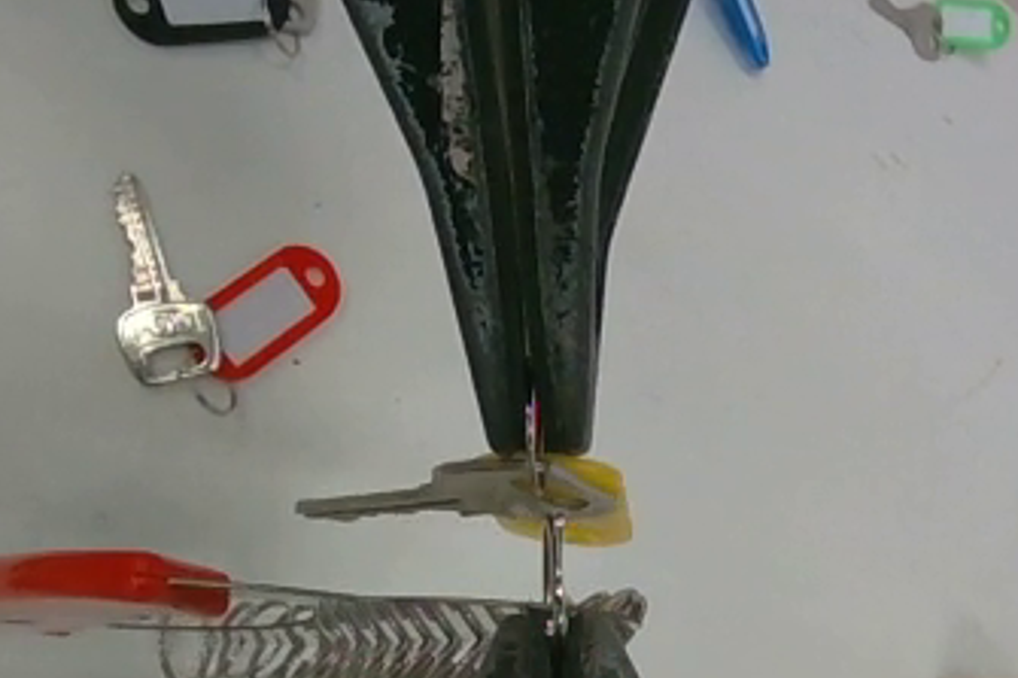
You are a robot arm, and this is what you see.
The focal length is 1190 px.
The actual distance between the red-tagged key at column 284, row 299 and the yellow tag at column 594, row 475 is close to 18.7 cm.
The red-tagged key at column 284, row 299 has a width of 2.2 cm.
The camera sees the red-tagged key at column 284, row 299 at a depth of 31.4 cm.
